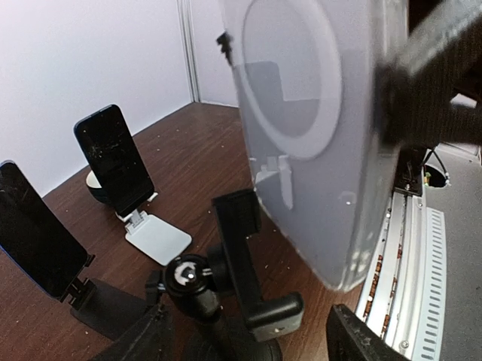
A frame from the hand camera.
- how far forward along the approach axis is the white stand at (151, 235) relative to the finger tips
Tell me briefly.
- Close to 260 millimeters.
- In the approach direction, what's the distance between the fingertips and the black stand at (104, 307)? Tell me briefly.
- Looks like 127 millimeters.
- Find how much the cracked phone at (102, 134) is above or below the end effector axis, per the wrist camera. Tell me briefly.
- I'd say 32 millimeters up.
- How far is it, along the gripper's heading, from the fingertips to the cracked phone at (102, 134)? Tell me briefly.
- 221 millimeters forward.
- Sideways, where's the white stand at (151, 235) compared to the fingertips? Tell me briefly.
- 161 millimeters left, roughly.
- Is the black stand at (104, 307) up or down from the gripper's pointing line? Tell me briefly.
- Move the gripper down.
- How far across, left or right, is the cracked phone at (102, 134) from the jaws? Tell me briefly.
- 188 millimeters left.
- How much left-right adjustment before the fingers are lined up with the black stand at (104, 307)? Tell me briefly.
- Something like 200 millimeters left.
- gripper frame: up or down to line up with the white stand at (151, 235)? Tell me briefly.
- Go down.
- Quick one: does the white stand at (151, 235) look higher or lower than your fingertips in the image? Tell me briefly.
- The white stand at (151, 235) is higher in the image.
